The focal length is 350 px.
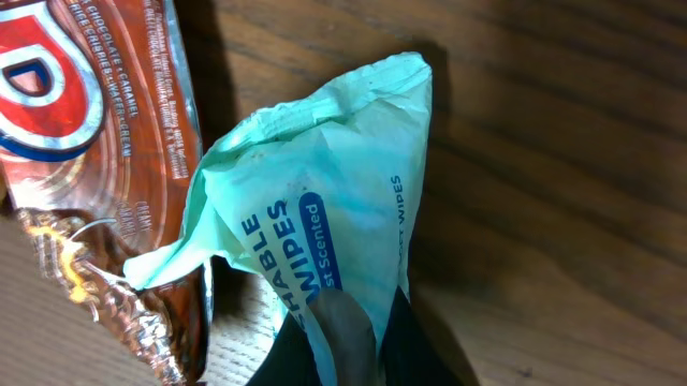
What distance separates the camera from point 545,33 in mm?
93

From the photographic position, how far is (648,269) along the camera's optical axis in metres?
0.10

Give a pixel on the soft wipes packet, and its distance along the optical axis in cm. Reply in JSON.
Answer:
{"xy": [312, 204], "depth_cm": 7.3}

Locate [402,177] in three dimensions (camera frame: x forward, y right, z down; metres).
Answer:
(0.081, 0.014, -0.003)

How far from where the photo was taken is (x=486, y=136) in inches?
3.89

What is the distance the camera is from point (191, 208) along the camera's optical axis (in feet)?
0.30

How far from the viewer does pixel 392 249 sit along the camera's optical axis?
0.247ft

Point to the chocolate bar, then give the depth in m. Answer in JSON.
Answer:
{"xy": [108, 107], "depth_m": 0.096}

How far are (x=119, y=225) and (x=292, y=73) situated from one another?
67mm

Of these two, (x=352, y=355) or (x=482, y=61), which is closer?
(x=352, y=355)

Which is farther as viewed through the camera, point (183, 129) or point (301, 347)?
point (183, 129)

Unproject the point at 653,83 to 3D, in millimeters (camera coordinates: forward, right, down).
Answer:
(92, 83, -29)

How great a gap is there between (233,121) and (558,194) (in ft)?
0.32

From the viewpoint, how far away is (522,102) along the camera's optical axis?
9.6 centimetres

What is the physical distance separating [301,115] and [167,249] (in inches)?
2.06

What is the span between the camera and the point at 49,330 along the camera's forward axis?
128 mm

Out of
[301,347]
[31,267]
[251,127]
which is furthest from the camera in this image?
[31,267]

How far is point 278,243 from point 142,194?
0.05 m

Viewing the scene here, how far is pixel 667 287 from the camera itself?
3.87 inches
